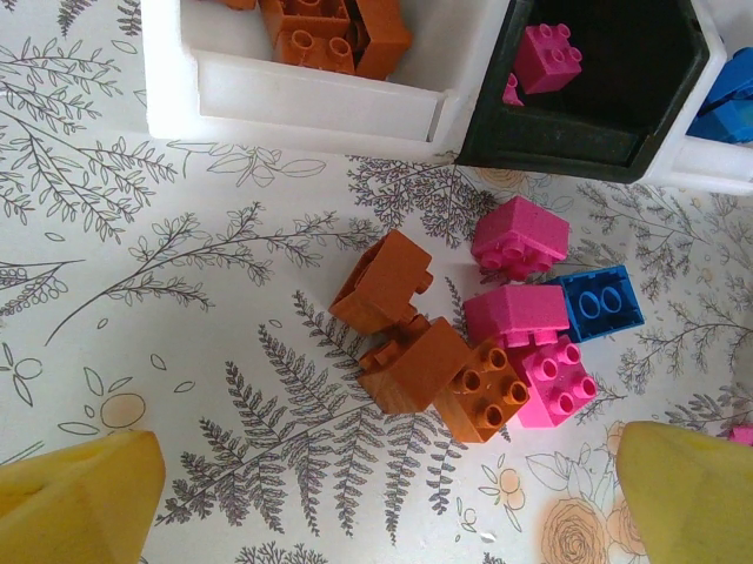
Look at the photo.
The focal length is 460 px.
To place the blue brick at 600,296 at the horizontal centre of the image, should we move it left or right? left
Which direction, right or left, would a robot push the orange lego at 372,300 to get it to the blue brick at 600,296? right
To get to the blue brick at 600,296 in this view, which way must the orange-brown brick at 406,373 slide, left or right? right
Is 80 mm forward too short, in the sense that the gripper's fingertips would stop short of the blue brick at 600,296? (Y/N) Y
